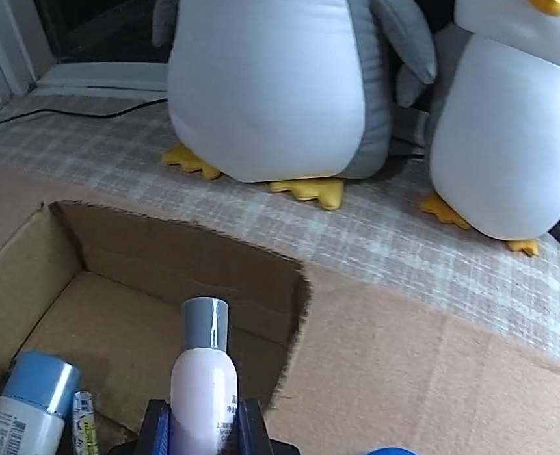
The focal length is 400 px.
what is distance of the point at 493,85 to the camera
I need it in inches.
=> 8.5in.
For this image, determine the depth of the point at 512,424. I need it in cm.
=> 18.7cm.
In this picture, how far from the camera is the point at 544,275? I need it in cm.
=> 26.6cm.
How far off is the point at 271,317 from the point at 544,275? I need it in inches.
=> 8.8in.
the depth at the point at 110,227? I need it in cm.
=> 21.3cm.
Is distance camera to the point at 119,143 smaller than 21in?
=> Yes.
